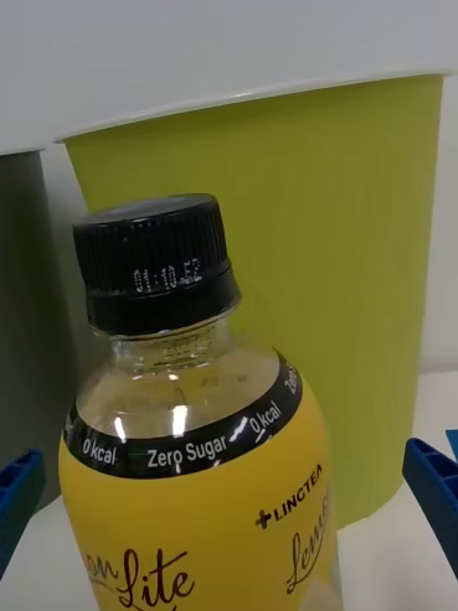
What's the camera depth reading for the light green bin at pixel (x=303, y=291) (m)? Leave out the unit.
0.213

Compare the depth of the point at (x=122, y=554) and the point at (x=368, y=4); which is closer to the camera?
point at (x=122, y=554)

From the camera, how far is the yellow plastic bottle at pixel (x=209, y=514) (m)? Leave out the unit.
0.085

